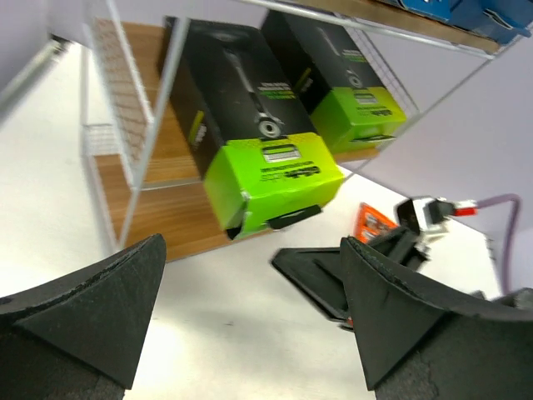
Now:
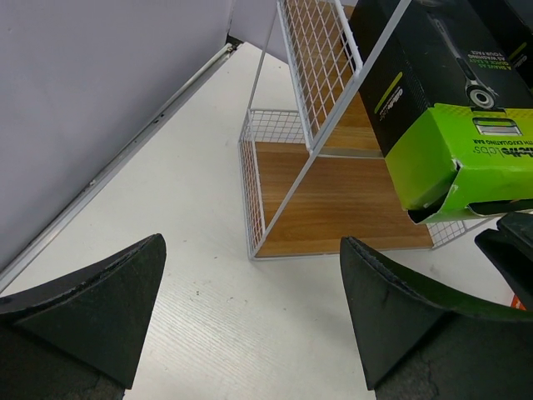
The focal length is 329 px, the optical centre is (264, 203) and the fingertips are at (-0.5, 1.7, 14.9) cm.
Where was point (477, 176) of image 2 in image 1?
[264, 201]
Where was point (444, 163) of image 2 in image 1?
[238, 194]
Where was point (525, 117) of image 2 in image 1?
[304, 140]
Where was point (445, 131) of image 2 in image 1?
[236, 166]
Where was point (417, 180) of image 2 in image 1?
[225, 206]
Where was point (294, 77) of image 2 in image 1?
[111, 110]
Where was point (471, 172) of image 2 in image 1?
[258, 199]
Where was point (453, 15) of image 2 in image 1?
[248, 48]
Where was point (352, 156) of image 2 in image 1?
[176, 184]
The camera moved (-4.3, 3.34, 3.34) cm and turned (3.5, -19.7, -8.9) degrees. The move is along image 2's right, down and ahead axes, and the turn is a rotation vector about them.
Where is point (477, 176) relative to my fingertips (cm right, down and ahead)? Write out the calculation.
In image 1: (264, 201)
Lens distortion: small
With the camera's turn undone = (264, 201) rotated by (-3.5, 19.7, 8.9) degrees = (380, 231)
Parallax in x = 380 - 477 = -97 px
Pixels from centre = 380 - 264 = 116 px
Depth = (focal length * move right - pixels from centre * move ahead) / parallax = (329 * (-4.3) - 116 * 3.34) / (-97) = (-1414.7 - 387.44) / (-97) = -1802.14 / (-97) = 18.6 cm
Right of the camera ~ 12.2 cm
Down from the camera ~ -1.6 cm
Offset = (right, down, depth) - fingertips = (12.2, -1.6, 18.6) - (-0.5, 1.7, 14.9) = (12.7, -3.3, 3.7) cm
Between the fingers? no
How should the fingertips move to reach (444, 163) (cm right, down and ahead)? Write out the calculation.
In image 1: (238, 194)
Lens distortion: small
With the camera's turn undone = (238, 194) rotated by (-3.5, 19.7, 8.9) degrees = (353, 219)
Parallax in x = 353 - 444 = -91 px
Pixels from centre = 353 - 264 = 89 px
Depth = (focal length * move right - pixels from centre * move ahead) / parallax = (329 * (-4.3) - 89 * 3.34) / (-91) = (-1414.7 - 297.26) / (-91) = -1711.96 / (-91) = 18.8 cm
Right of the camera = (x - centre x) * depth / focal length = (444 - 264) * 18.8 / 329 = 10.3 cm
Down from the camera = (y - centre y) * depth / focal length = (163 - 203) * 18.8 / 329 = -2.3 cm
Offset = (right, down, depth) - fingertips = (10.3, -2.3, 18.8) - (-0.5, 1.7, 14.9) = (10.8, -4.0, 3.9) cm
Between the fingers? no
